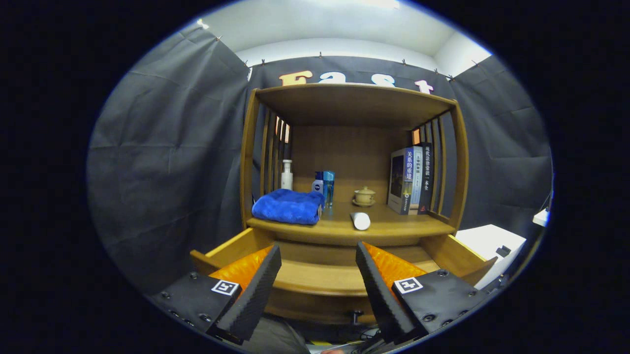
depth from camera for the white cylinder located at (360, 221) About 0.351 m from the camera.
How far is the wooden drawer located at (315, 278) from me, looking through this camera? The camera is 0.305 m from the wooden drawer located at (315, 278).
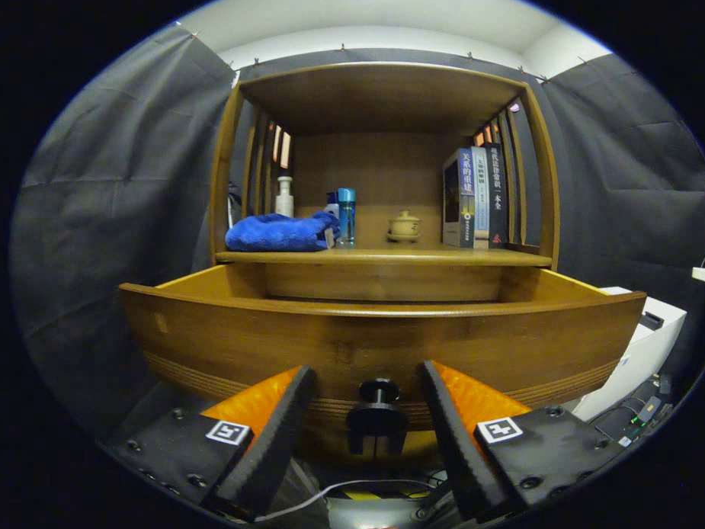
depth from camera for the white bottle located at (284, 197) About 0.590 m from the camera.
How far is the blue bottle located at (345, 215) from me, looking through this camera? The camera is 0.596 m from the blue bottle located at (345, 215).
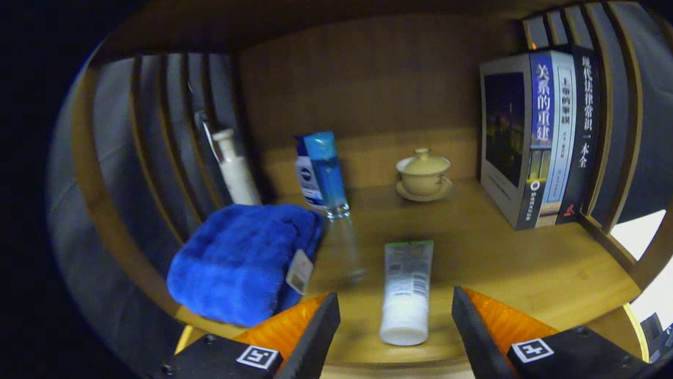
depth from camera for the tube located at (407, 290) About 0.173 m from the camera.
How far is the countertop located at (550, 272) from me, looking through this camera? The camera is 0.161 m from the countertop located at (550, 272).
